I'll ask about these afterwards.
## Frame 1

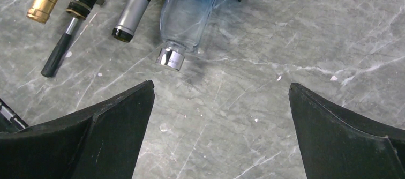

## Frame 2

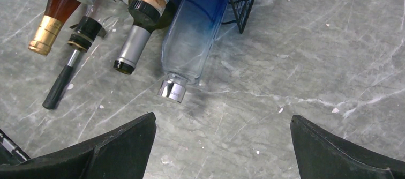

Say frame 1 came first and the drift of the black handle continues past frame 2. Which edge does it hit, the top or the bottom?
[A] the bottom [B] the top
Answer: A
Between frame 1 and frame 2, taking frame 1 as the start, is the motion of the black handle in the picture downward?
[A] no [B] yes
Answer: B
